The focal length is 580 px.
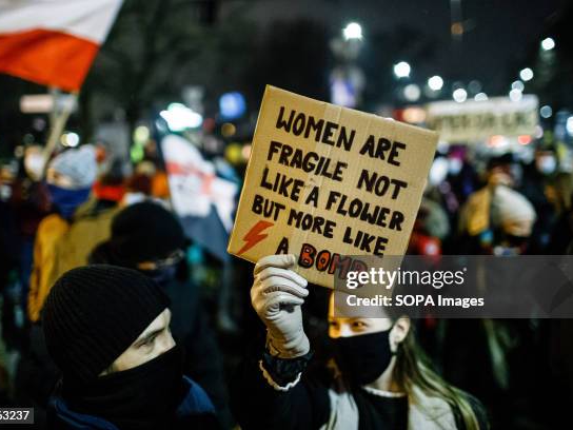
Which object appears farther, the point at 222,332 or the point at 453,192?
the point at 453,192

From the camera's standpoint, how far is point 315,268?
197 centimetres

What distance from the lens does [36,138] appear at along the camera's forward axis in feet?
79.1

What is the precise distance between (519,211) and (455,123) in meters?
7.62

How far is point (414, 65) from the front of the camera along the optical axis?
4538 cm

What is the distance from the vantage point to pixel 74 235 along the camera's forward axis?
13.7 feet

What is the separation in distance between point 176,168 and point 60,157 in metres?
1.27

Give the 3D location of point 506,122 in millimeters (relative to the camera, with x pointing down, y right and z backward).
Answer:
(-1927, 4589, -12118)

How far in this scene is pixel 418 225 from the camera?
6340mm

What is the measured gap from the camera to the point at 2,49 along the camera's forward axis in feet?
14.5

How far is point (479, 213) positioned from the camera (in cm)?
580

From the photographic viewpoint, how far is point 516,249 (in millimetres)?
5290

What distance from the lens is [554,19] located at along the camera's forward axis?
4.79 metres

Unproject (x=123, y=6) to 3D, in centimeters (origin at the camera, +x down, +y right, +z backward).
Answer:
(-777, -608, -2139)

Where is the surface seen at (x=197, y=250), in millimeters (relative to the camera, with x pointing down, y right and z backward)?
(534, -1349, -8695)

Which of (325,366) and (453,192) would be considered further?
(453,192)

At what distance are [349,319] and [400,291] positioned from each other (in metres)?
0.35

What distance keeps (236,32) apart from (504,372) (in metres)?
24.3

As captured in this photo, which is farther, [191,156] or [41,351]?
[191,156]

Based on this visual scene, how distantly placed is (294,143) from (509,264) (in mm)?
3668

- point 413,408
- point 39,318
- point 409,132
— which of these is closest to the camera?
point 409,132

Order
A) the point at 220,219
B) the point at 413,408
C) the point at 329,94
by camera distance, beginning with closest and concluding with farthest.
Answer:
the point at 413,408 < the point at 220,219 < the point at 329,94

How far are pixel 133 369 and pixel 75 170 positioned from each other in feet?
10.3
